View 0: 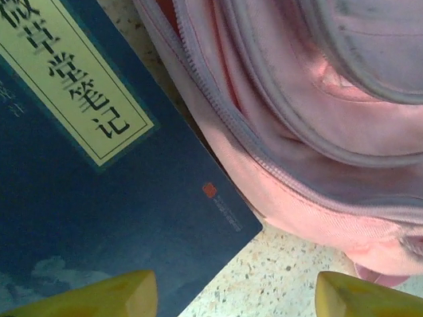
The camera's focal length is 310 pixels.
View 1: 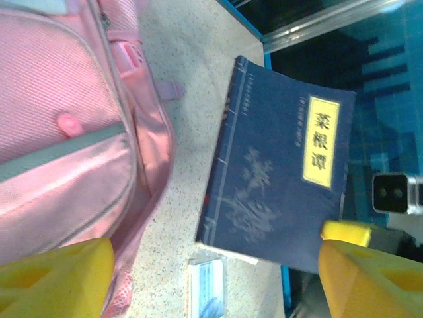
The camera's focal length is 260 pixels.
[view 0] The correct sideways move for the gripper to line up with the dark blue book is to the left.
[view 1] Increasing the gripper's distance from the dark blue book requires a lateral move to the left.
